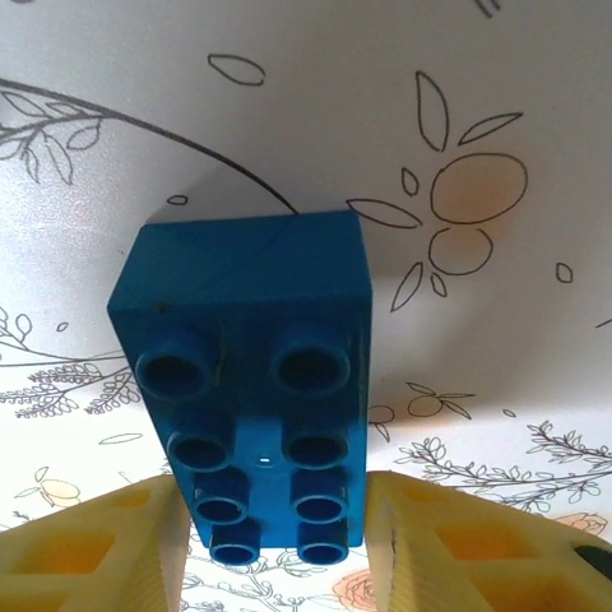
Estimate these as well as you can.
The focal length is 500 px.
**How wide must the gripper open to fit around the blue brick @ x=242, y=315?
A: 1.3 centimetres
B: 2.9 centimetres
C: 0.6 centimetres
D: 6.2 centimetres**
B

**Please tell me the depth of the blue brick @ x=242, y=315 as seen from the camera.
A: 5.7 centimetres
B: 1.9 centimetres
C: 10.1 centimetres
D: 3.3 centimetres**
A

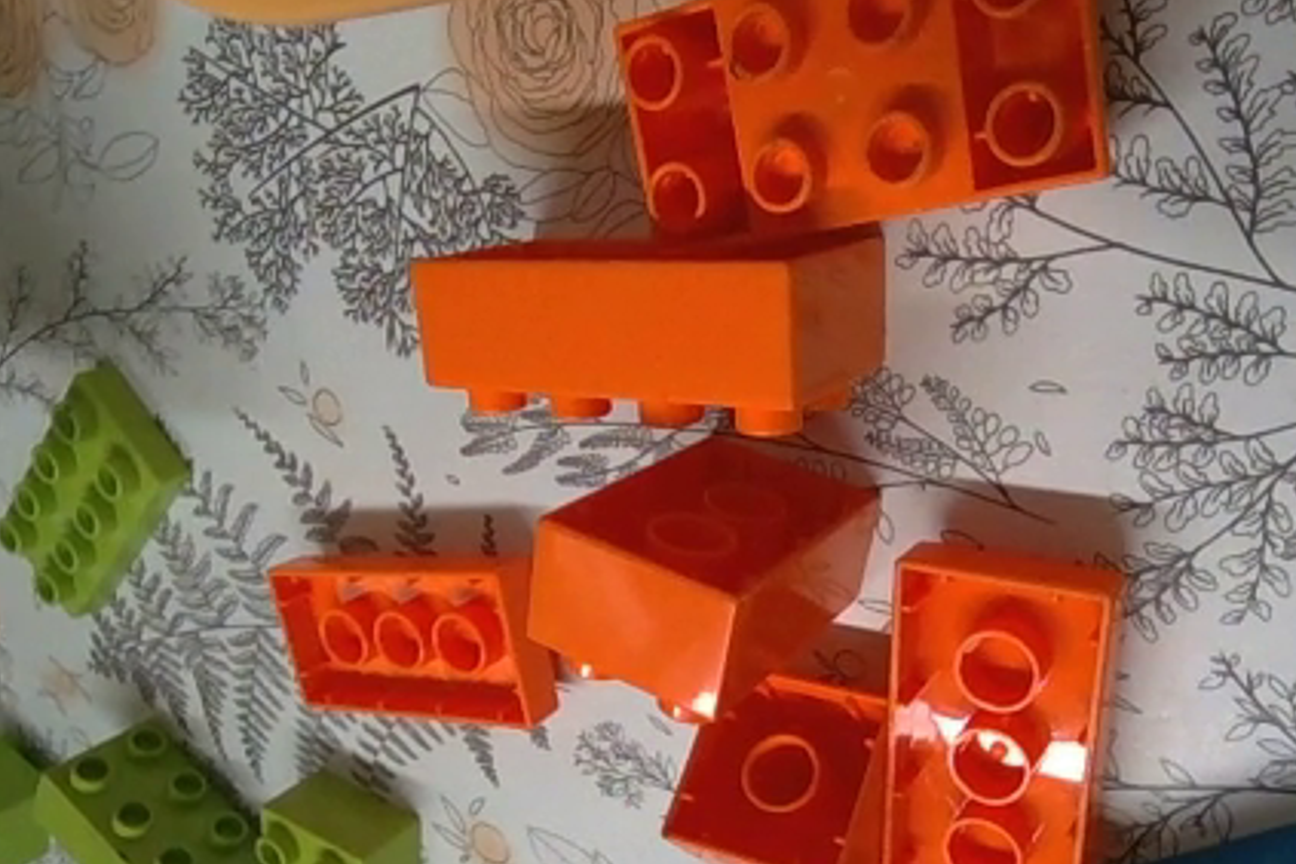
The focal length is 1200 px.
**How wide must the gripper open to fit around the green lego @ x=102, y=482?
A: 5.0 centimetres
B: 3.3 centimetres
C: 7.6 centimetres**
B

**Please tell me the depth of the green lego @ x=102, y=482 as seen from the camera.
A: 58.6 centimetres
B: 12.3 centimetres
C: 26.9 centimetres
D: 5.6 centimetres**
C

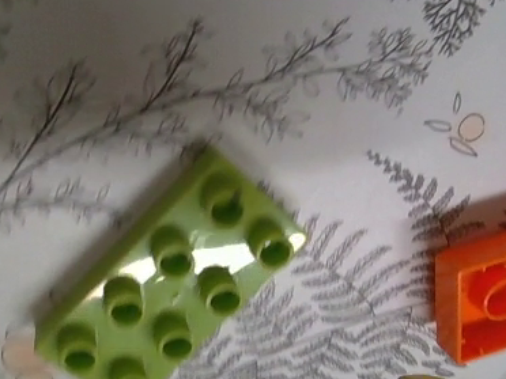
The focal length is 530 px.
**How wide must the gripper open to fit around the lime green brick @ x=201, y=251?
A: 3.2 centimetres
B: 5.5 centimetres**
A

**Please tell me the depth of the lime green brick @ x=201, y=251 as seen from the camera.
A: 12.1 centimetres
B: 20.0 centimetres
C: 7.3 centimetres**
A

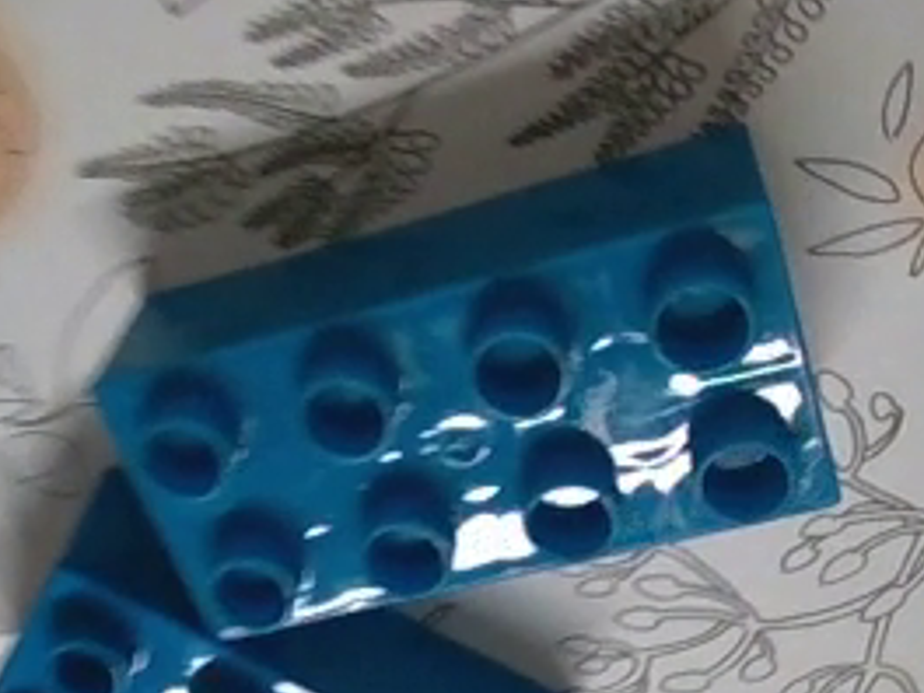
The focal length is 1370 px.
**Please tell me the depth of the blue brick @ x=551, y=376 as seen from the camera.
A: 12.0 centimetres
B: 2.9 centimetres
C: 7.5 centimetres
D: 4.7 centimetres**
A

